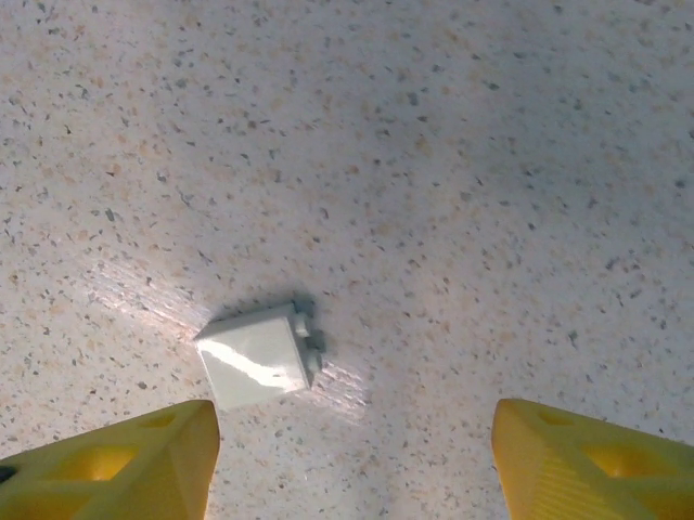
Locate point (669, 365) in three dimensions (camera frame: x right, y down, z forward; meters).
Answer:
(0.130, 0.041, 0.170)

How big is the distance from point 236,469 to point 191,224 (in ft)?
0.368

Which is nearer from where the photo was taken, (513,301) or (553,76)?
(553,76)

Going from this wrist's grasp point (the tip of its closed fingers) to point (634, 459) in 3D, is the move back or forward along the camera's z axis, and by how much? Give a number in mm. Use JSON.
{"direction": "back", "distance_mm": 24}

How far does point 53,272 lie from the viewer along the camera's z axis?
0.565 ft

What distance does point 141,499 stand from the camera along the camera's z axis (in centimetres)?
6.1

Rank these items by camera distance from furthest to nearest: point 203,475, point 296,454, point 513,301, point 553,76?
point 296,454
point 513,301
point 553,76
point 203,475

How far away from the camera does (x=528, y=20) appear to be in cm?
14.3

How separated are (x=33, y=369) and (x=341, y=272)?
14.3 centimetres

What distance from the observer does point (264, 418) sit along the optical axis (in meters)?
0.184

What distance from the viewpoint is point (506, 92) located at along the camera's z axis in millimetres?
148

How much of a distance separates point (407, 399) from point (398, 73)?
128 millimetres

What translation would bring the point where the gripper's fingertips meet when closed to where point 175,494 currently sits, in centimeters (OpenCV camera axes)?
(-3.1, 0.5, -2.1)

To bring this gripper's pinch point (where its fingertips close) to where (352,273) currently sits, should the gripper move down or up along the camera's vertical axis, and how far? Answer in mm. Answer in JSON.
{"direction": "up", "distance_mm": 31}

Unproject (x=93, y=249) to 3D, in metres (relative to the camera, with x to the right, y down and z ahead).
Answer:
(-0.102, -0.006, 0.169)

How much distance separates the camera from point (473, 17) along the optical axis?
0.143 m

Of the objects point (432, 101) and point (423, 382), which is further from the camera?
point (423, 382)

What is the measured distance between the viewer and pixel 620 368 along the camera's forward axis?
0.171 m

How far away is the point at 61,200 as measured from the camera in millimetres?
165

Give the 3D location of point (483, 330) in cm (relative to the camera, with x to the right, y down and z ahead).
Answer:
(5.4, 2.7, 17.0)

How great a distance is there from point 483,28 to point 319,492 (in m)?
0.200

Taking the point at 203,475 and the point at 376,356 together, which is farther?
the point at 376,356

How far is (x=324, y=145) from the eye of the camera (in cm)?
15.6

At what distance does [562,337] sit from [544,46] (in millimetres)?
109

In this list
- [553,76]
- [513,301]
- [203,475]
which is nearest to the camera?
[203,475]

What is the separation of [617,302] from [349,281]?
10.5 centimetres

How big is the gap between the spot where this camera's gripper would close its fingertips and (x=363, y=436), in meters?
0.100
